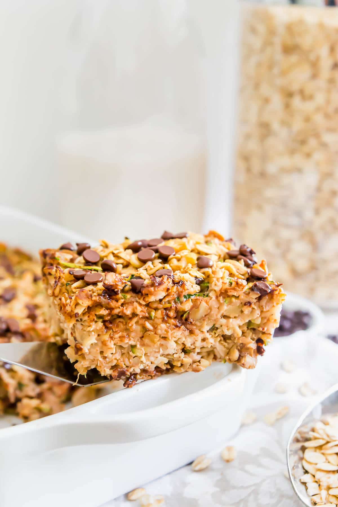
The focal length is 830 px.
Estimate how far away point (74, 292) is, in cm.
32.5
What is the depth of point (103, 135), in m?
0.53
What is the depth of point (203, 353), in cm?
33.7
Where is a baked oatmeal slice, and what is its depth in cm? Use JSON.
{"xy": [160, 304], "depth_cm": 32.3}
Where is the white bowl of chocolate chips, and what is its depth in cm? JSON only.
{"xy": [298, 326], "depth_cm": 43.6}
